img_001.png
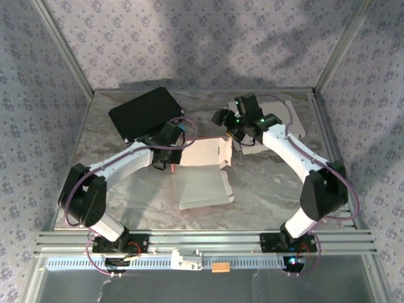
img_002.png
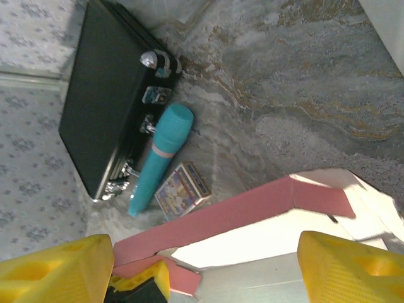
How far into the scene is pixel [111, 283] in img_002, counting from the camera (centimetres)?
It's about 24.7 centimeters away.
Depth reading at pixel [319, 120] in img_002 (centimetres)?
Roughly 23.7 centimeters.
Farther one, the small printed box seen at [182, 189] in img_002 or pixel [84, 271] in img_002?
the small printed box seen at [182, 189] in img_002
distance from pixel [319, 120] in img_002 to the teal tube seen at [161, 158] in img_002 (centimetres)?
My estimate is 21.1 centimeters.
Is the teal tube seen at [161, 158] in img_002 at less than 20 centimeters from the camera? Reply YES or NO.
NO.
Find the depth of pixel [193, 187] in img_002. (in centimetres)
The depth is 33.5 centimeters.
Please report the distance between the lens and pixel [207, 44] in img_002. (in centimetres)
The camera is 32.0 centimeters from pixel [207, 44] in img_002.
